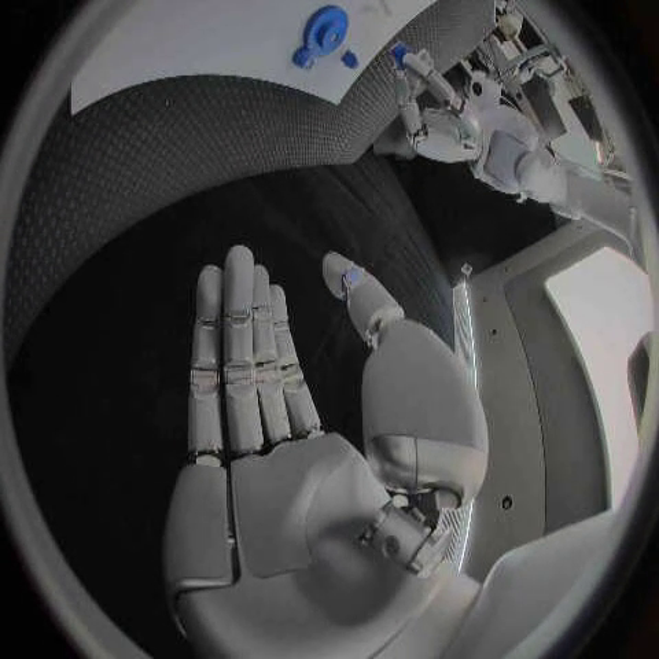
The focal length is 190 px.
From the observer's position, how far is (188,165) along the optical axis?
15.7 cm

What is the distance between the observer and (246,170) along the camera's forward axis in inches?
10.33

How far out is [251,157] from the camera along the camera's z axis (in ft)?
0.795

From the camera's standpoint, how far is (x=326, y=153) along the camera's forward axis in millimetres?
417

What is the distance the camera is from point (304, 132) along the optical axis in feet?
0.930

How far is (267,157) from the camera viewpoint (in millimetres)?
274

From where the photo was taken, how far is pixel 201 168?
176 mm

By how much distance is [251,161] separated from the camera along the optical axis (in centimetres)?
25.2
